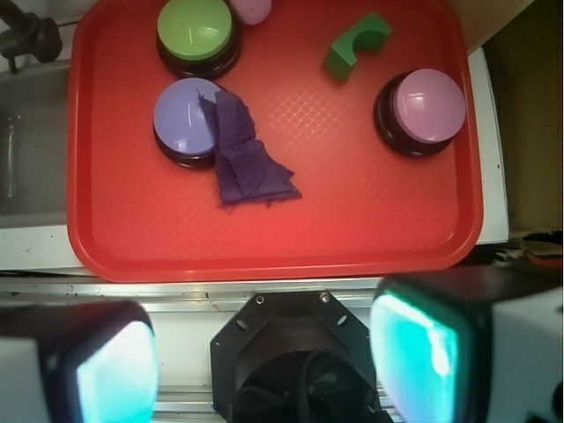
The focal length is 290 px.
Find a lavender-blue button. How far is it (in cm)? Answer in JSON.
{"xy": [185, 120], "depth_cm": 26.3}
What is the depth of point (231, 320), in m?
0.265
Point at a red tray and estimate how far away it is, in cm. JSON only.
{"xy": [353, 228], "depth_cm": 29.2}
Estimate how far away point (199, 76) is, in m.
0.291
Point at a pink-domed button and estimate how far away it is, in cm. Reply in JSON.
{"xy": [424, 111], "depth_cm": 26.2}
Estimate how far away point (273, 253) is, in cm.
29.0
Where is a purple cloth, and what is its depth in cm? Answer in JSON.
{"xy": [247, 158], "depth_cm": 26.5}
